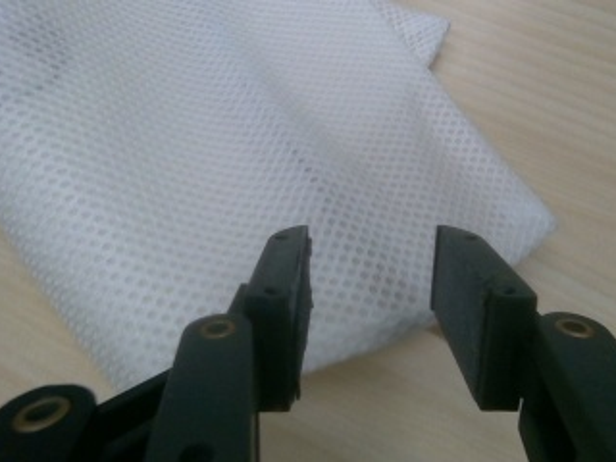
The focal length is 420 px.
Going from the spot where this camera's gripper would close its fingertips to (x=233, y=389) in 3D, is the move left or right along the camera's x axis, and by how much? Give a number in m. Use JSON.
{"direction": "left", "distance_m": 0.026}

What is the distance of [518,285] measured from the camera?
0.232 ft

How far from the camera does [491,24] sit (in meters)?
0.208

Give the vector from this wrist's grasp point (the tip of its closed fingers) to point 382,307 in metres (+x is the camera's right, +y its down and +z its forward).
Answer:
(0.007, 0.017, 0.015)

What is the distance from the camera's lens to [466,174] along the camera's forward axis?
164mm

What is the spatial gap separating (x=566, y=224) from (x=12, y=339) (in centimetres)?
22.6

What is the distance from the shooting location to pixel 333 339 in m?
0.121

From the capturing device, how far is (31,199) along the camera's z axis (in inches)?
5.17

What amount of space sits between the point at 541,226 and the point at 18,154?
0.611 feet

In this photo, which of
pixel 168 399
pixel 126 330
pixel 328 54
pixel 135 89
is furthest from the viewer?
pixel 328 54

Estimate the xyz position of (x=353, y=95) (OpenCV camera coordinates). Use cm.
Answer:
(2.0, -6.0, 18.4)

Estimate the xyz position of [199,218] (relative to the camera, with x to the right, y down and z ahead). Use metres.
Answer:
(-0.036, -0.004, 0.143)

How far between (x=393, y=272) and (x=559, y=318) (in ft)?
0.222

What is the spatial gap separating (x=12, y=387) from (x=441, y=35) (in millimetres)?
237

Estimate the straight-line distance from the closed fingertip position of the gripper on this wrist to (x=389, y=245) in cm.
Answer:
3.0

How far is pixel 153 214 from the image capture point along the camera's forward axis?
0.453 ft

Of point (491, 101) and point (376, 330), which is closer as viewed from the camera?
point (376, 330)

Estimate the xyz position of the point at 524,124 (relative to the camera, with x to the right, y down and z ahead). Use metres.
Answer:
(0.101, -0.050, 0.188)

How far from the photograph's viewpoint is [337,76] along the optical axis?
190 millimetres

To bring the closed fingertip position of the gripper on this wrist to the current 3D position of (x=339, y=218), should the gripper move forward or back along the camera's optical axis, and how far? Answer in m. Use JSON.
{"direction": "forward", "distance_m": 0.029}

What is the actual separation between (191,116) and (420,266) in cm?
10.8

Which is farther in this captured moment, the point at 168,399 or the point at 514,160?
the point at 514,160

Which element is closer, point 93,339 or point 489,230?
point 93,339

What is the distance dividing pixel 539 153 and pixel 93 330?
187 mm

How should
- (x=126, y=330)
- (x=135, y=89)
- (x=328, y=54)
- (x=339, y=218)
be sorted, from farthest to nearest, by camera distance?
(x=328, y=54), (x=135, y=89), (x=339, y=218), (x=126, y=330)

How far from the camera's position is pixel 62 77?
159 mm

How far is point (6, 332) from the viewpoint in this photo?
0.165 meters
